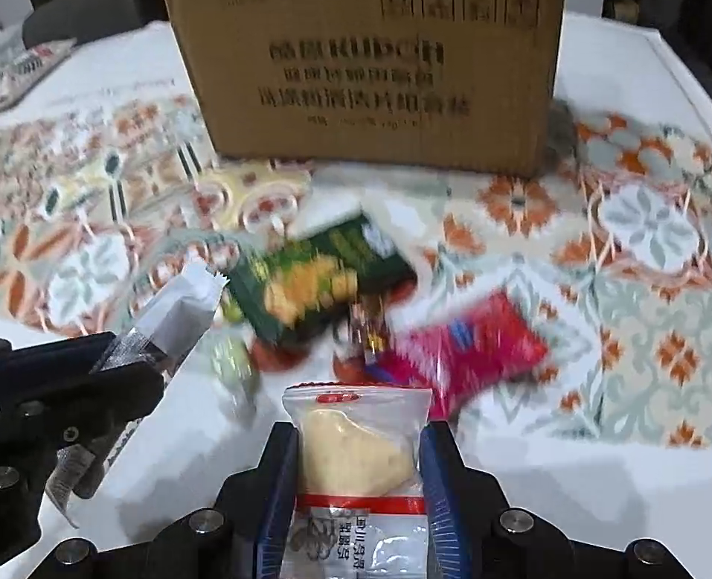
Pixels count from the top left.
Measured in 3D, the distance from the pale green candy seen at (231, 361) to the pink packet seen at (465, 350) is 11.7 centimetres.
Measured in 3D, the distance from the yellow pastry seen at (357, 454) to the green cracker packet seen at (320, 279) is 11.9 centimetres.
Measured in 3D, the distance from the open cardboard box seen at (376, 45) to the small foil candy seen at (368, 331) is 15.8 centimetres.
Measured in 3D, the distance from the round white table seen at (688, 506) to point (298, 532) is 17.4 centimetres.
